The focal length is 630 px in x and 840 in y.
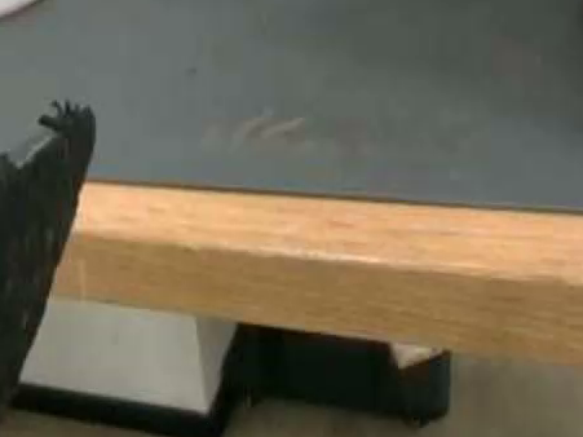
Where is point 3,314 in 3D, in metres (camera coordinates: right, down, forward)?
(-0.042, 0.010, 0.094)

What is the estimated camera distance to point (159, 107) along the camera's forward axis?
318 mm

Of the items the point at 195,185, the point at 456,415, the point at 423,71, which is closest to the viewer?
the point at 195,185

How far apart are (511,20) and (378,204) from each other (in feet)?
0.610

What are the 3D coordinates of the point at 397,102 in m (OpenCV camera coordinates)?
(0.049, -0.041, 0.292)

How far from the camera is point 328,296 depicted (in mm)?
220

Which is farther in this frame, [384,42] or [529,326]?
[384,42]

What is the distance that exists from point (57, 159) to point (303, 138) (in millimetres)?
170

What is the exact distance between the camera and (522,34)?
0.344 meters

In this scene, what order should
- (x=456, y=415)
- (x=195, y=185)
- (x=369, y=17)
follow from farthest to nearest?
(x=456, y=415) → (x=369, y=17) → (x=195, y=185)

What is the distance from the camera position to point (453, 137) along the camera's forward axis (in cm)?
26.3

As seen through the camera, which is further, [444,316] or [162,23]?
[162,23]

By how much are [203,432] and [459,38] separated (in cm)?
101.3

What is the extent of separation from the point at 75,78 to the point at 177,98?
7.5cm

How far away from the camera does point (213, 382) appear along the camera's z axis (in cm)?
126.0

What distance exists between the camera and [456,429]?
121.8 centimetres

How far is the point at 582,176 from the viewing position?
23.1 centimetres

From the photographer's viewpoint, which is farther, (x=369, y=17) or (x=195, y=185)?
(x=369, y=17)

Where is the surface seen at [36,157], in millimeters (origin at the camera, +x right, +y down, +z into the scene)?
(-42, -8, 105)

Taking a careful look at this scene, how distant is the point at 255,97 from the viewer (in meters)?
0.314

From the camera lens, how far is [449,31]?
360 millimetres

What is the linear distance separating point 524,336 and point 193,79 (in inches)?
8.08

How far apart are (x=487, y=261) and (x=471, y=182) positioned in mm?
38
